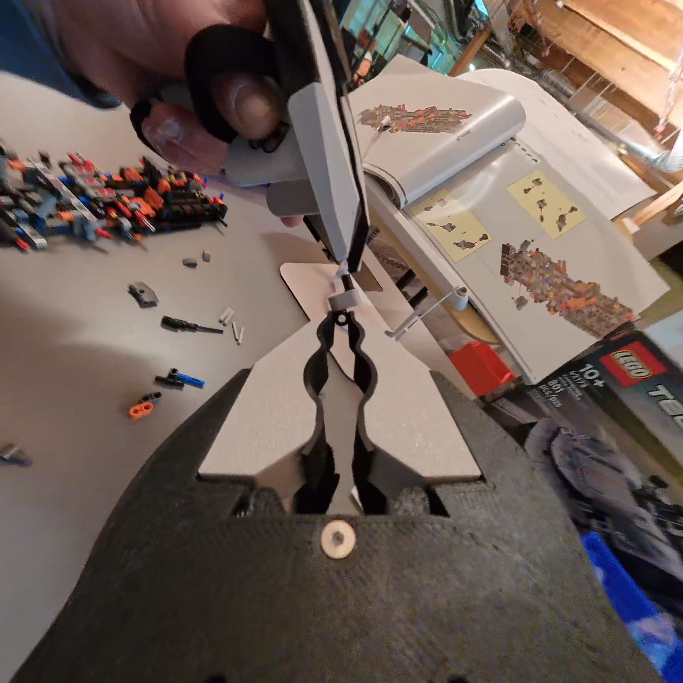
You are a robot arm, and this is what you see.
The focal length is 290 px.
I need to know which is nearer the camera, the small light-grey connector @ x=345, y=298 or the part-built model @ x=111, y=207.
small light-grey connector

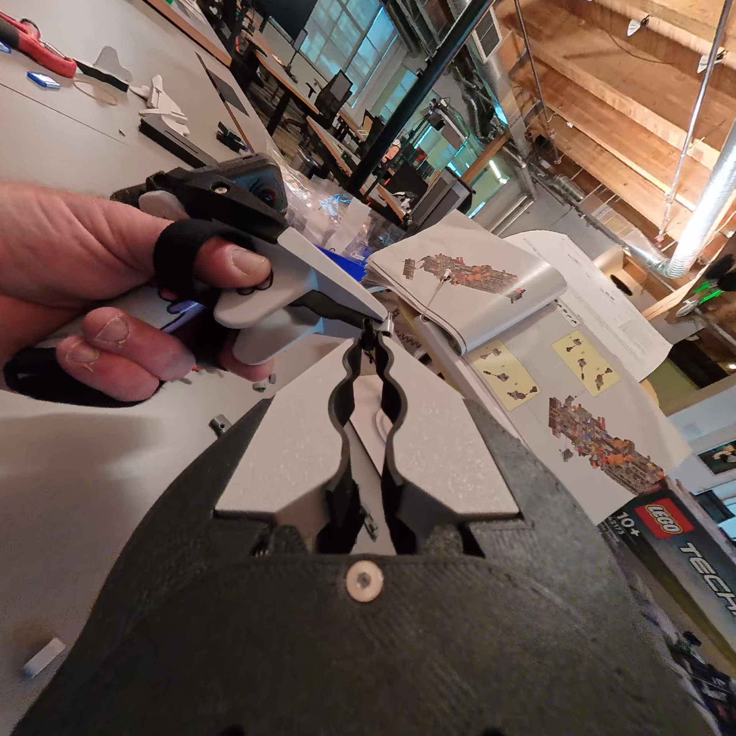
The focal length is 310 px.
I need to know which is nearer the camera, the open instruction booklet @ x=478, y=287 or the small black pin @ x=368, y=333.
small black pin

